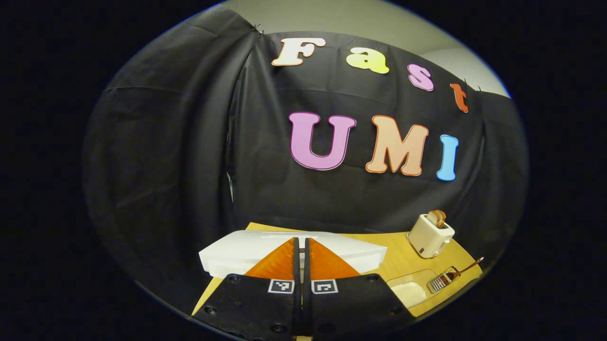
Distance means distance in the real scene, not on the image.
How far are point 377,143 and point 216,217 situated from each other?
0.855 m

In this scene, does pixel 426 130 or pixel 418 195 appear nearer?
pixel 426 130

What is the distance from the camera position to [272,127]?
672mm

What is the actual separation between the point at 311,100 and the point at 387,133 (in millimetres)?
396

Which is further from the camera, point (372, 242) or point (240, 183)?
point (240, 183)

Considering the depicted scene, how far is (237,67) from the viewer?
0.517 meters

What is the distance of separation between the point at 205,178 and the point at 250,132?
0.310 meters

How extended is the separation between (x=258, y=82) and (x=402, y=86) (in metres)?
0.739

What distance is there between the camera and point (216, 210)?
615mm

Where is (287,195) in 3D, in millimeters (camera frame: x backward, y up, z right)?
(-731, -123, -79)

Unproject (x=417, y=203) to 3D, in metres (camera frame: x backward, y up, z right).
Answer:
(-0.646, -0.192, 0.627)

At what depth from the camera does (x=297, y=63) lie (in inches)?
23.30

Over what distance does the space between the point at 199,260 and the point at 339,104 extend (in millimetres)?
1123

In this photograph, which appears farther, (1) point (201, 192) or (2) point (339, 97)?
(2) point (339, 97)

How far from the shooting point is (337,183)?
0.697 m

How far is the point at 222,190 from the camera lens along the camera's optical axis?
0.657 m

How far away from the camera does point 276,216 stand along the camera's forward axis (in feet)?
2.462

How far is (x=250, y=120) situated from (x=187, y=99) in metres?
0.323

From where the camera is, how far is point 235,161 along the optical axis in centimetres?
65.5

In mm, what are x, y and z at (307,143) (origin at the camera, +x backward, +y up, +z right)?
(-683, 154, 17)

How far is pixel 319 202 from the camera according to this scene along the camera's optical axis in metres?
0.728
